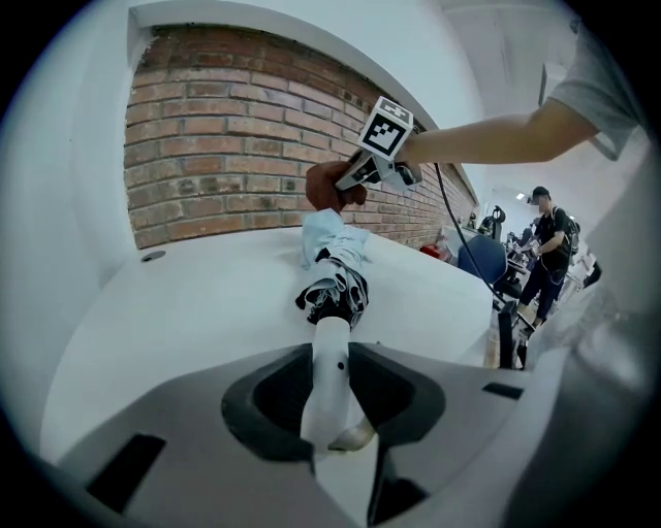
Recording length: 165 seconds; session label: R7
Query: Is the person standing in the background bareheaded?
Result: No, they're wearing a cap.
Query: i need the depth for the spot at pixel (411,203)
Result: 106.2 cm
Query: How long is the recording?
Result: The recording is 165 seconds long.
Query: Which is farther out, the spot at pixel (323,183) or the spot at pixel (419,332)?
Result: The spot at pixel (323,183)
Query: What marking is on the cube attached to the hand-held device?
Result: A black-and-white square marker pattern
Query: Give the depth of the spot at pixel (452,299) relative to the camera.
Result: 24.8 cm
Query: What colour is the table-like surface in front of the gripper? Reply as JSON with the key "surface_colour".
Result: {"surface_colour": "white"}
Query: ok so the spot at pixel (212,261) and the cloth at (336,242), which one is further away from the camera in this shot
Result: The spot at pixel (212,261)
